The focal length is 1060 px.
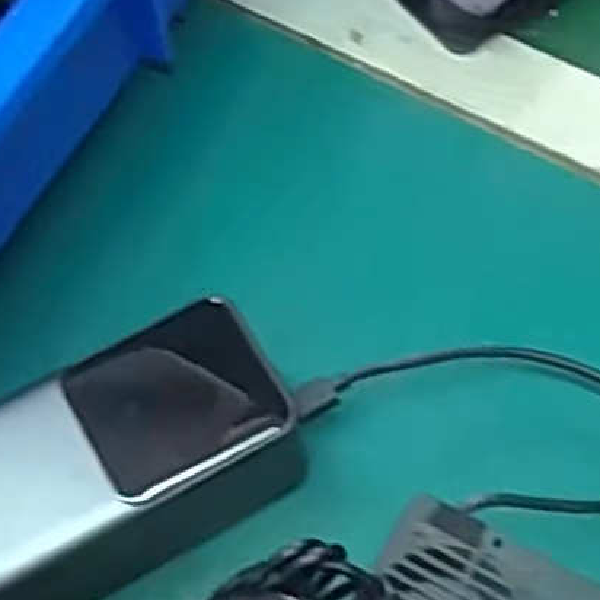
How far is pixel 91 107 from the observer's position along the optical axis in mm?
397

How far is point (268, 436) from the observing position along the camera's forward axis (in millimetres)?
302

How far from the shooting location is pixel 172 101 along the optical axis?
42.0cm

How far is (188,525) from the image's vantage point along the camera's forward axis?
0.337 metres

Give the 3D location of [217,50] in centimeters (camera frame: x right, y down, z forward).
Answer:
(-3.1, -9.6, 42.8)

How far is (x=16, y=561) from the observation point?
0.957 feet

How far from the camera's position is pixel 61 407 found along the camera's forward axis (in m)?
0.307

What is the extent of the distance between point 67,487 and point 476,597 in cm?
11.7

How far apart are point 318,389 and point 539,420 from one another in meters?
0.076

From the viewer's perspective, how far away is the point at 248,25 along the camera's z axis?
43.3cm

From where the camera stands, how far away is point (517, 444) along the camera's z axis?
13.59 inches

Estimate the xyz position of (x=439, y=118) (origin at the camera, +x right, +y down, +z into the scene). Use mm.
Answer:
(54, -69, 415)

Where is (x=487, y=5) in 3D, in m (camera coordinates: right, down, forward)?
(0.071, -0.109, 0.403)

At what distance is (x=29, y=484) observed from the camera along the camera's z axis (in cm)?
29.8
